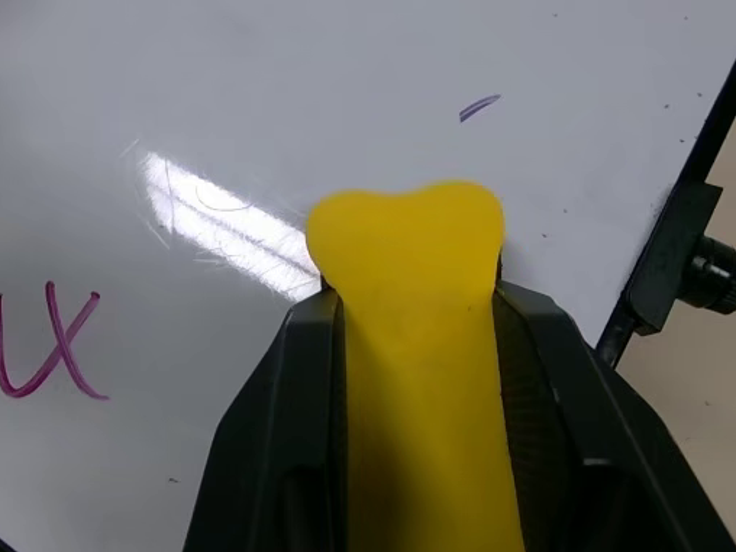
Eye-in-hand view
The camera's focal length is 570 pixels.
Q: Estimate depth: the spot at (67, 139).
A: 0.135 metres
Q: How far into the scene is the spot at (223, 439), counting from the camera?
A: 0.067 metres
Q: What's the distance to the spot at (244, 461) from the camera position?
A: 0.064 metres
Q: distance camera the spot at (358, 78)
A: 0.135 metres
Q: How far from the camera would you say the spot at (349, 277) is?
A: 0.100 metres
Q: depth of the spot at (61, 360)
A: 0.121 metres
Q: Measure the straight-line distance from the spot at (358, 78) to the spot at (445, 125).
A: 0.024 metres
